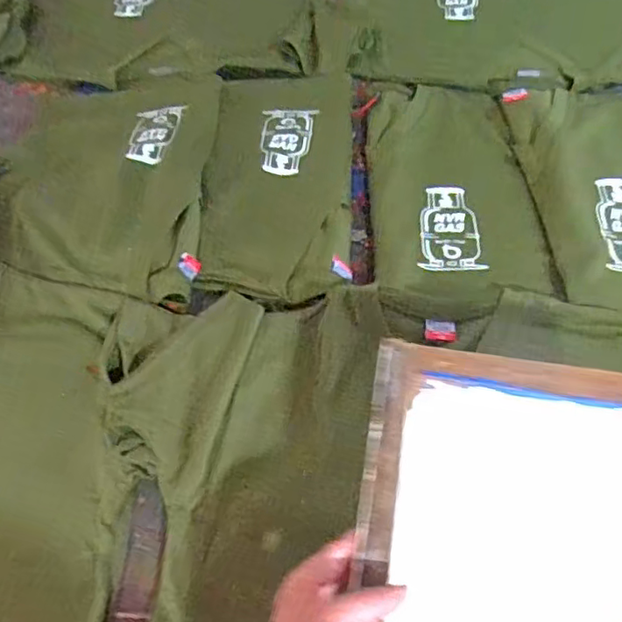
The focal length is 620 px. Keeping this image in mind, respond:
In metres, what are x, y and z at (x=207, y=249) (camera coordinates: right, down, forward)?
(-0.114, -0.068, 0.679)

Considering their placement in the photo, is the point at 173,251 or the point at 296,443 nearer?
the point at 296,443

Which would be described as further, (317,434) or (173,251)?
(173,251)

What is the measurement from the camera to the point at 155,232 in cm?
68.0

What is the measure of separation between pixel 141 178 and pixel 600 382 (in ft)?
1.762

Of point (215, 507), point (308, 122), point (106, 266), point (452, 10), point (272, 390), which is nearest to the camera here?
point (215, 507)

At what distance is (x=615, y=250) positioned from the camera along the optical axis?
662 millimetres

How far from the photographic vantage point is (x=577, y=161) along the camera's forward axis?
0.718 m

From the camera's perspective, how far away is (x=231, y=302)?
63.8cm

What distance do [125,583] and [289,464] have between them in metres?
0.164

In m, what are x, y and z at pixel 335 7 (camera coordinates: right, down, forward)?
(0.039, -0.470, 0.961)

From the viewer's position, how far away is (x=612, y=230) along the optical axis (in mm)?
676

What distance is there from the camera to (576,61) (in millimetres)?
878

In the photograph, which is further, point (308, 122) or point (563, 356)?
point (308, 122)

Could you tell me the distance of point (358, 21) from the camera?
945mm

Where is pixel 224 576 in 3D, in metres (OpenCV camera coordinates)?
(-0.069, 0.214, 0.495)

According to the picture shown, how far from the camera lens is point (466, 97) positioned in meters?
0.810

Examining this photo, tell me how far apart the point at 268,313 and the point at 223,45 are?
0.513 metres

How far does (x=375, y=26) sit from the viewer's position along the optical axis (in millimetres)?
947

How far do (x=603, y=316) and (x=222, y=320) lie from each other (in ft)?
1.243

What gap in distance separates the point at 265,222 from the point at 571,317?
0.342 m

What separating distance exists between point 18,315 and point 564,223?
595mm

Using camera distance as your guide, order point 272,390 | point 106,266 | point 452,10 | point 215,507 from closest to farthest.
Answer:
point 215,507
point 272,390
point 106,266
point 452,10
